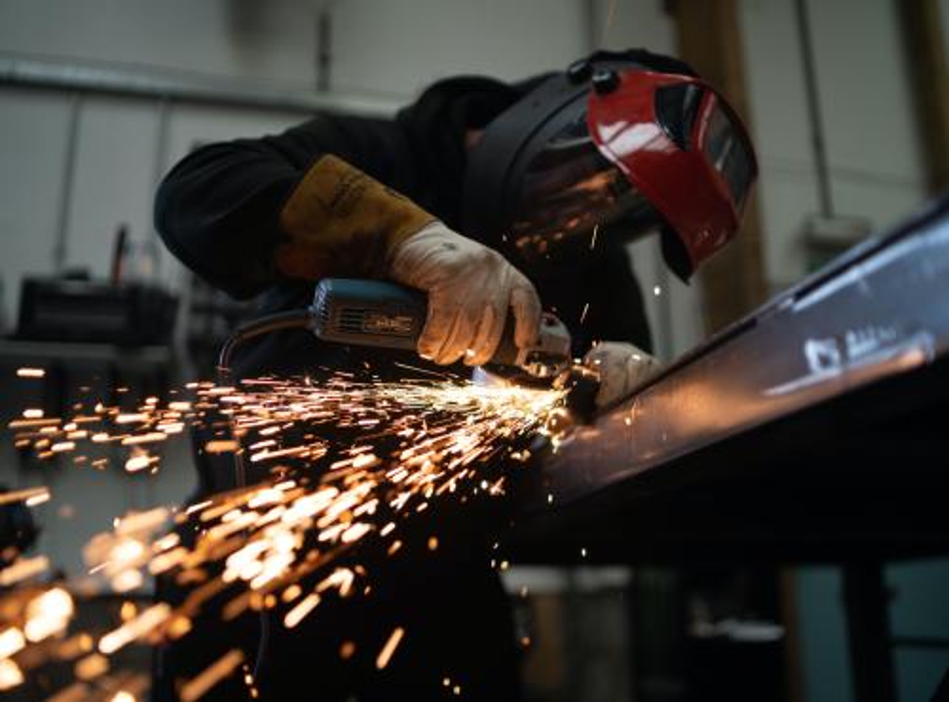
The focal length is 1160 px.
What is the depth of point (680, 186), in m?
1.16
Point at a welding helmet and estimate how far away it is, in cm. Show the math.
Location: (610, 166)
Edge pixels: (465, 184), (750, 147)
Size in the image = sqrt((750 - 465)^2 + (184 - 147)^2) = 287 px
True size ≈ 29.7 cm
Depth = focal length * true size / size in the image = 1160 * 29.7 / 287 = 120.0 cm
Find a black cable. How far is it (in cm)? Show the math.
Location: (259, 331)
Edge pixels: (219, 359), (308, 310)
Size in the image = sqrt((308 - 219)^2 + (359 - 310)^2) = 102 px
True size ≈ 9.3 cm
Depth = focal length * true size / size in the image = 1160 * 9.3 / 102 = 105.8 cm
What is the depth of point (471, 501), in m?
1.21
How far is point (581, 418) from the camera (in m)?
1.05
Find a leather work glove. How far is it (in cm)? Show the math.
Location: (465, 295)
Edge pixels: (405, 240), (526, 346)
Size in the image = sqrt((526 - 405)^2 + (346 - 240)^2) = 161 px
True size ≈ 14.2 cm
Depth = focal length * true size / size in the image = 1160 * 14.2 / 161 = 102.3 cm
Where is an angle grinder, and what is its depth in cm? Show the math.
Location: (405, 329)
Edge pixels: (241, 325), (595, 374)
Size in the image = sqrt((595 - 241)^2 + (374 - 325)^2) = 357 px
True size ≈ 31.0 cm
Depth = focal length * true size / size in the image = 1160 * 31.0 / 357 = 100.7 cm
